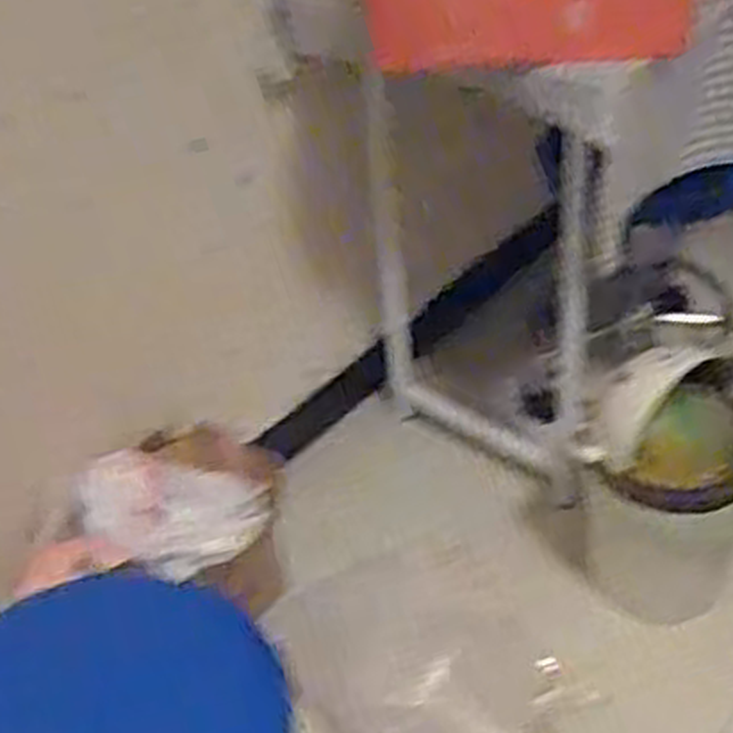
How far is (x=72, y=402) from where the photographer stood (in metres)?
1.609

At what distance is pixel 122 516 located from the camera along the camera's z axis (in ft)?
4.675

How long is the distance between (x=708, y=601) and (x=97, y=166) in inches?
38.76

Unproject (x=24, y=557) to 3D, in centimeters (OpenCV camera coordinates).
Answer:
(-40.7, 23.0, 139.6)

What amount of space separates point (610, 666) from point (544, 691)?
10.0 cm

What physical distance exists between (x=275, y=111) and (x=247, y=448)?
534mm

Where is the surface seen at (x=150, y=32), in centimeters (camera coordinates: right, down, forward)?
(-24.0, -37.5, 132.6)

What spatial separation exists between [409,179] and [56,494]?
65.5 centimetres

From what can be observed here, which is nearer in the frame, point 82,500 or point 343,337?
point 82,500

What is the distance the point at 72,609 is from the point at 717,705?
2.739ft

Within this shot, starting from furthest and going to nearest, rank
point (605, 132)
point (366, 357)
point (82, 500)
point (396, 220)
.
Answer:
1. point (366, 357)
2. point (396, 220)
3. point (82, 500)
4. point (605, 132)

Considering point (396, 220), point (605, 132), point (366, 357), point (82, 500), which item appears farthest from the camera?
point (366, 357)

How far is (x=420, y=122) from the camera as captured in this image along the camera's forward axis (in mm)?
1522

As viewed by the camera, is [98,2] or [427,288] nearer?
[98,2]

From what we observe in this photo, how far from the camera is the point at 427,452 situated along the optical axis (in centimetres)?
183.6

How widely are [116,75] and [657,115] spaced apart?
63.5 centimetres

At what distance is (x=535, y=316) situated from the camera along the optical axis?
1.956 metres

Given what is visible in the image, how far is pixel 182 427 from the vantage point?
5.469 feet

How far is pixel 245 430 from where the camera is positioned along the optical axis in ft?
5.716

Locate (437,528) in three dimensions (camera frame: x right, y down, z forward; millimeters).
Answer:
(109, 248, 1707)

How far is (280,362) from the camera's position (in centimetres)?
176.9

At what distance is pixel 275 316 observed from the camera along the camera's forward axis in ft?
5.704

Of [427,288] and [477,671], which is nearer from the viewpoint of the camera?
[477,671]
